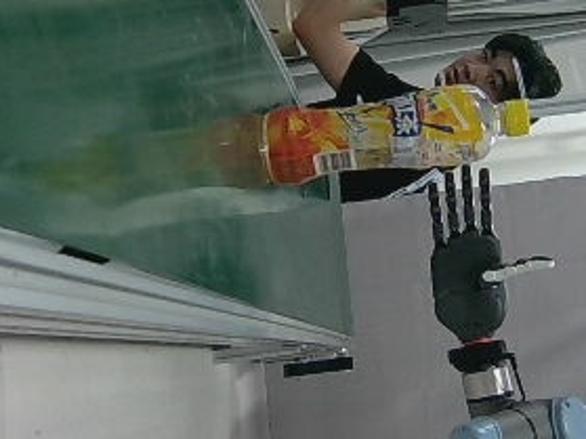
Operator: Length of the straight line joining pixel (187, 139) and pixel (213, 47)? Measure in cm. Round it. Return JSON.
Robot: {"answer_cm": 12}
Operator: How far away does pixel (32, 3) sit from the point where this was shot? Measure in cm. Round it. Return JSON.
Robot: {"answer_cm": 30}
Operator: From where this photo was taken, how far away is pixel (213, 47)? Measure in cm. Round it. Return JSON.
Robot: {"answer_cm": 61}
